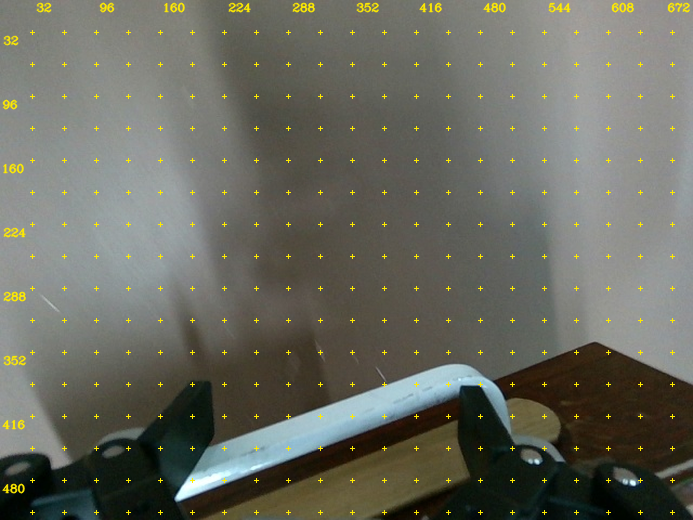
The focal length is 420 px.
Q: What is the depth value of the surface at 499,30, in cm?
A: 27.6 centimetres
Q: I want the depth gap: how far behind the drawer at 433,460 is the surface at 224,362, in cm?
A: 12.4 centimetres
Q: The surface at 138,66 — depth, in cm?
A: 23.1 centimetres
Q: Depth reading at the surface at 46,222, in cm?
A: 23.6 centimetres
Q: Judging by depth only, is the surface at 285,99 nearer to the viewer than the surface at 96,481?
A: no
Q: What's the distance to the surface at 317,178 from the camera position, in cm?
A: 26.8 centimetres
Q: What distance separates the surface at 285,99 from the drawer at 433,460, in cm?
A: 21.1 centimetres
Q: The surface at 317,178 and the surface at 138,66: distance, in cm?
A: 11.8 centimetres
